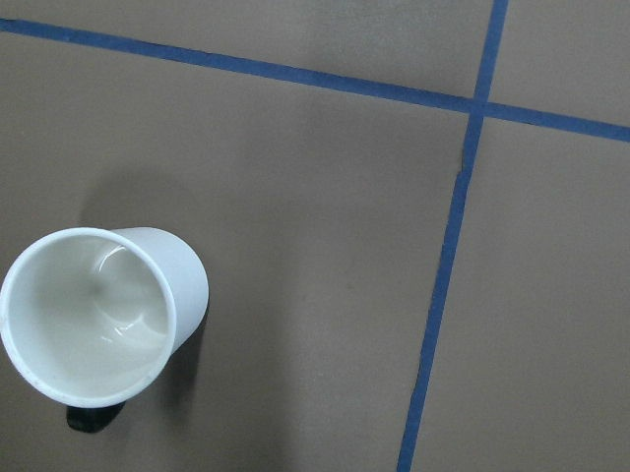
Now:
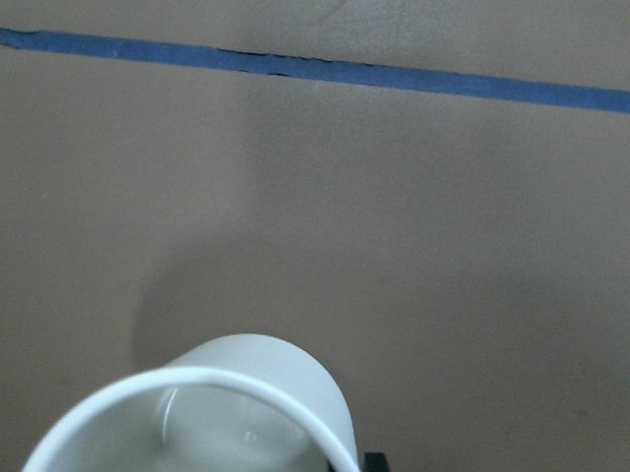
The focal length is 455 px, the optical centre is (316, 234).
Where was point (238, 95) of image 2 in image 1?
[148, 73]
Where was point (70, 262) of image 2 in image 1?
[40, 176]
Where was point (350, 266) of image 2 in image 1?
[216, 190]
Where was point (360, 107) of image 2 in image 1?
[227, 86]
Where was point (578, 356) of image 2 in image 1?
[351, 253]
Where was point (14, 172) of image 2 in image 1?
[3, 116]
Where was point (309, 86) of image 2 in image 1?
[194, 69]
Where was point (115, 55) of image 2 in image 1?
[67, 40]
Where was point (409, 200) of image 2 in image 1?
[255, 150]
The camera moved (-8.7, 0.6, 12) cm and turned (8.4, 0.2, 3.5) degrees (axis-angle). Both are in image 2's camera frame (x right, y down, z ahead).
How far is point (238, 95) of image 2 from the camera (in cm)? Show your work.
Match in image 1: (148, 73)
Lens distortion: small
With the camera's turn undone = (148, 73) rotated by (-8.4, -0.2, -3.5) degrees = (145, 155)
Shift in x = 145 − 238 = -93 px
Pixels from centre = 145 − 316 = -171 px
Depth = (focal length × move right − pixels from centre × move ahead) ÷ shift = (455 × (-8.7) − (-171) × 12) ÷ (-93) = (-3958.5 − (-2052)) ÷ (-93) = -1906.5 ÷ (-93) = 20.5 cm
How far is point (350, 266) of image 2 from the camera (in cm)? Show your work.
Match in image 1: (216, 190)
Lens distortion: small
With the camera's turn undone = (216, 190) rotated by (-8.4, -0.2, -3.5) degrees = (214, 263)
Shift in x = 214 − 350 = -136 px
Pixels from centre = 214 − 316 = -102 px
Depth = (focal length × move right − pixels from centre × move ahead) ÷ shift = (455 × (-8.7) − (-102) × 12) ÷ (-136) = (-3958.5 − (-1224)) ÷ (-136) = -2734.5 ÷ (-136) = 20.1 cm
